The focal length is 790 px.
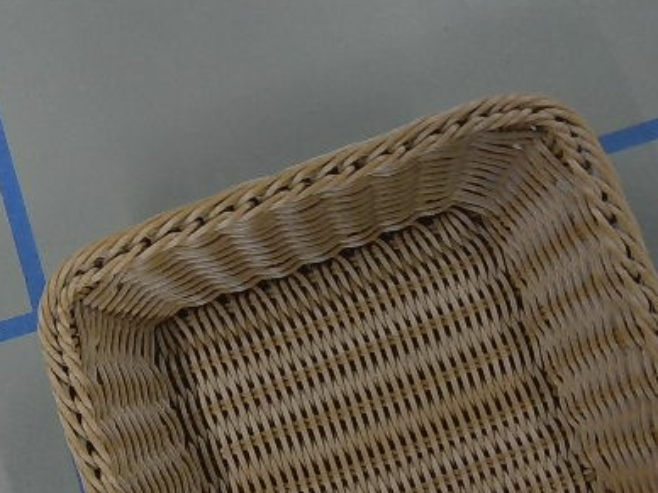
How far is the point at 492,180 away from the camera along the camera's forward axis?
0.37 metres

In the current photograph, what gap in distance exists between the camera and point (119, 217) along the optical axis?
1.285ft

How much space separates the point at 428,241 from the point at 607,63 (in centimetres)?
13.4

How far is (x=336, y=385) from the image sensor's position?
369 millimetres

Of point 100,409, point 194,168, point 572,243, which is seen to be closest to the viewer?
point 100,409

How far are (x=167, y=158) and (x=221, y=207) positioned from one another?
8.6 cm

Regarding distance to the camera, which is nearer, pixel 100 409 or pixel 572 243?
pixel 100 409

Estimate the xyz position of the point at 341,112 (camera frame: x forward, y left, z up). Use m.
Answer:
(0.406, -0.006, 0.068)

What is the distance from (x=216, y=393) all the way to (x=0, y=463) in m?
0.11

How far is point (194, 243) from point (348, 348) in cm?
9.3

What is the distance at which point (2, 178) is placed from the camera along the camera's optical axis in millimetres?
392

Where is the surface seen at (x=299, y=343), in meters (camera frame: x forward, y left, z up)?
(0.372, 0.014, -0.046)

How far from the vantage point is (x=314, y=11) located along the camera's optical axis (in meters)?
0.41

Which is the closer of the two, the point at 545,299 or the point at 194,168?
the point at 545,299

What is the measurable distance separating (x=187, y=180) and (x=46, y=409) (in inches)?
5.26

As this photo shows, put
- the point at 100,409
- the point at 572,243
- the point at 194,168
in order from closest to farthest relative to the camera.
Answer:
1. the point at 100,409
2. the point at 572,243
3. the point at 194,168

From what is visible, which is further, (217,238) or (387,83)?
(387,83)

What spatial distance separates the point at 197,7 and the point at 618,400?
0.911 ft

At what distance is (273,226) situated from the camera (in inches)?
13.45

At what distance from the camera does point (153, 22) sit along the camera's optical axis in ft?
1.34

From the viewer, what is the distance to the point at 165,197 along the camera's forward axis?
0.39 m

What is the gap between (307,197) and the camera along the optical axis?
0.33 metres

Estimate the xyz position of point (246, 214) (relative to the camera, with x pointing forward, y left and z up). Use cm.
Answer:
(32.8, 3.4, 1.3)
